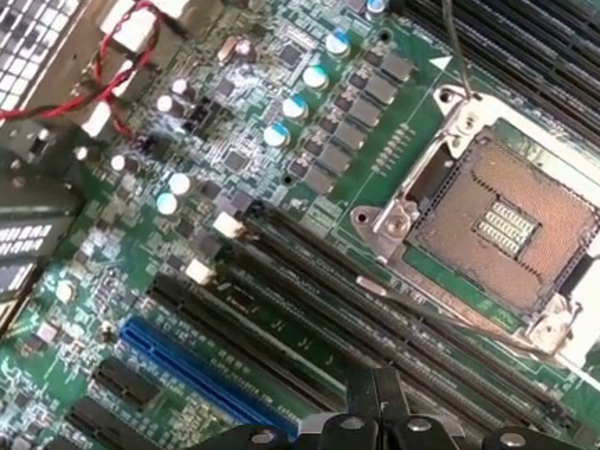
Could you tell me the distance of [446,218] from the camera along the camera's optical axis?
20.6 cm

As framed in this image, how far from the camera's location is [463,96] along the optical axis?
20.5 centimetres

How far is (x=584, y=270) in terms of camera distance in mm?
199

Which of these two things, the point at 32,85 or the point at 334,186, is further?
the point at 334,186

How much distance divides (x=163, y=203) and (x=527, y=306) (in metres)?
0.145

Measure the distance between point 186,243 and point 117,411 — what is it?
7.6 cm

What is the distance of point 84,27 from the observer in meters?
0.191

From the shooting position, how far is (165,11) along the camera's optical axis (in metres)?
0.189

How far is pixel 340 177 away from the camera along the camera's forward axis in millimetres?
213

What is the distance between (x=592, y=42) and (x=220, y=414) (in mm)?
205

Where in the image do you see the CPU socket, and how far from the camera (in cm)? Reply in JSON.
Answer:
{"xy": [507, 222], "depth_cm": 20.5}

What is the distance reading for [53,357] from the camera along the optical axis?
0.758ft

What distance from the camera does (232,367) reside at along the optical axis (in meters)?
0.221

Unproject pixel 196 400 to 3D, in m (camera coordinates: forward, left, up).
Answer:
(0.224, 0.042, -0.072)

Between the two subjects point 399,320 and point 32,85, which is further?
point 399,320

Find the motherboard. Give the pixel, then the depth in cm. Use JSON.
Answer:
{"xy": [304, 102], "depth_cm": 20.9}

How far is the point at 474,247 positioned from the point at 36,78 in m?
0.166

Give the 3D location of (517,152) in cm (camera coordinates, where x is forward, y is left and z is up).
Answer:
(20.4, -8.3, 2.8)
